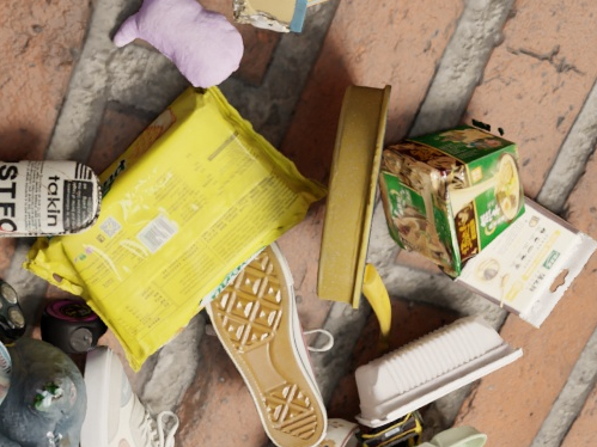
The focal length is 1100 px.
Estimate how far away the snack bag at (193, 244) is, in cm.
98.9
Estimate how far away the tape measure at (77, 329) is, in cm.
103.7
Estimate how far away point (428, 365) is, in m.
1.128
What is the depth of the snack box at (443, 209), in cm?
107.3
